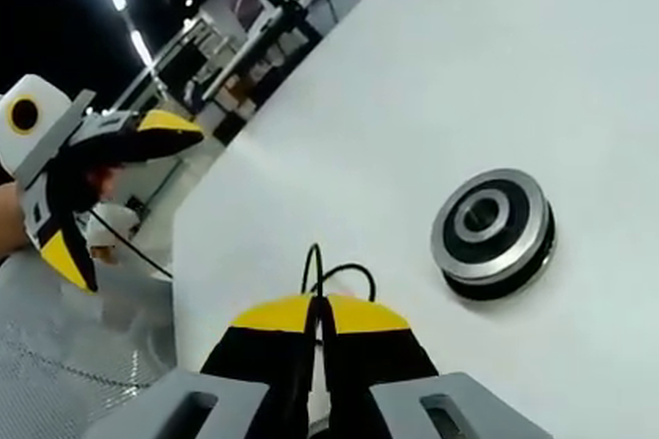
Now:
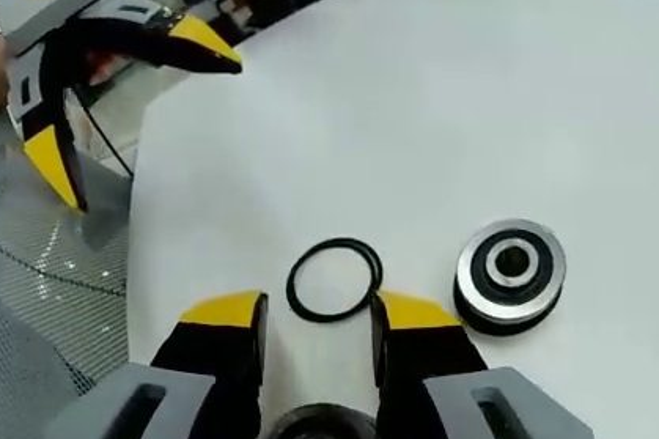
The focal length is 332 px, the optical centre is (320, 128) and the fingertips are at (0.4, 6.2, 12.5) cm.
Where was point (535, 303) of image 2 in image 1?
[517, 247]
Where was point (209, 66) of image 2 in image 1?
[181, 144]
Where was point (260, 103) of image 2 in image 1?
[265, 173]
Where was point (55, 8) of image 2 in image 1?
[47, 141]
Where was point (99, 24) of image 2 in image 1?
[87, 145]
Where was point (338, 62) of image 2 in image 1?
[320, 111]
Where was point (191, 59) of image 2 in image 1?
[163, 144]
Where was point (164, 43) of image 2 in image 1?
[138, 139]
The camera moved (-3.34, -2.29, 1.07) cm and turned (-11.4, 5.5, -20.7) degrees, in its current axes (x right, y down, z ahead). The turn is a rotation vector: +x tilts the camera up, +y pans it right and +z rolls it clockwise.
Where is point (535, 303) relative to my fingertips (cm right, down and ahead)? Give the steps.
In image 1: (517, 247)
Lens distortion: too large to triangulate
Depth ≈ 8.1 cm
Right of the camera ≈ 7.0 cm
Down from the camera ≈ 5.7 cm
From the fingertips = (right, down, depth) - fingertips = (7.0, 5.7, 8.1) - (0.4, 6.2, 12.5) = (6.6, -0.5, -4.4) cm
Between the fingers? no
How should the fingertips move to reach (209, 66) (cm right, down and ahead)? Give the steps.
In image 1: (181, 144)
Lens distortion: too large to triangulate
Depth ≈ 16.5 cm
Right of the camera ≈ -5.8 cm
Down from the camera ≈ -3.2 cm
From the fingertips = (right, down, depth) - fingertips = (-5.8, -3.2, 16.5) - (0.4, 6.2, 12.5) = (-6.2, -9.4, 4.0) cm
Between the fingers? no
